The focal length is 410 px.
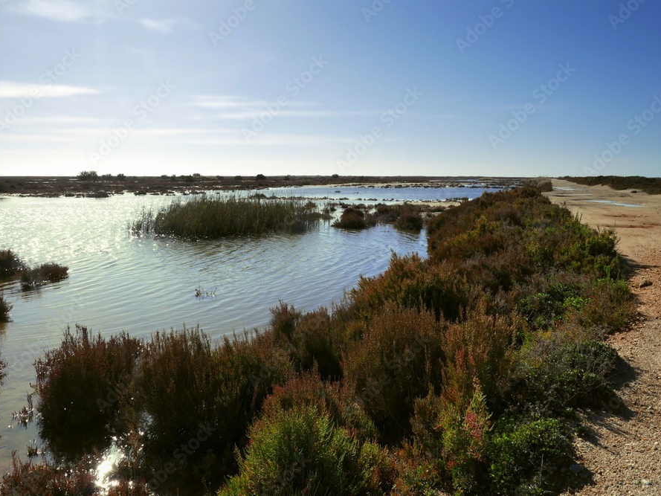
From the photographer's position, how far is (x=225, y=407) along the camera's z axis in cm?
435

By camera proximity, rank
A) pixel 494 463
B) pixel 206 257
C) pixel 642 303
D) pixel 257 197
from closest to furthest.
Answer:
pixel 494 463 < pixel 642 303 < pixel 206 257 < pixel 257 197

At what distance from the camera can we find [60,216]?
27785 mm

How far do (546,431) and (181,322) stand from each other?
684 cm

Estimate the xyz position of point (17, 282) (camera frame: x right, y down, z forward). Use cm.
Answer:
(-878, 96, 1133)

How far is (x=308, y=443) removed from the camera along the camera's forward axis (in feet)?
10.6

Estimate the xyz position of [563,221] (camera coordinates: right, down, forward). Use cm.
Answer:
(731, -84, 1280)

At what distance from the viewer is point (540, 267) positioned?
8819 millimetres

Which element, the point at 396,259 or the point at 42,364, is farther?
the point at 396,259

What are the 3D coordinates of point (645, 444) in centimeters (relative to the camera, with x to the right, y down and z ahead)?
(268, 167, 347)

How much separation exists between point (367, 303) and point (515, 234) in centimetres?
685

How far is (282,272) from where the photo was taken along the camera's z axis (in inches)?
520

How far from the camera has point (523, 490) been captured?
3.05 metres

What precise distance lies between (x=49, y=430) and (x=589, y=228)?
42.9 ft

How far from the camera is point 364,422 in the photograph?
422cm

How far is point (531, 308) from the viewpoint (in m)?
6.94

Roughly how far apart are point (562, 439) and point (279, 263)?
11871 millimetres

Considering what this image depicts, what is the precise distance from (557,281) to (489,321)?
366 cm

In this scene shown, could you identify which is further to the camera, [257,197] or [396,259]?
[257,197]

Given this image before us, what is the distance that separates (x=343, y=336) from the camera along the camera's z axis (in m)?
6.19

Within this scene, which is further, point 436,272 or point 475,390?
point 436,272

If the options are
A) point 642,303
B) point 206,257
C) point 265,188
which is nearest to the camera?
point 642,303

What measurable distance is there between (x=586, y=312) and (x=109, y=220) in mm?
26620
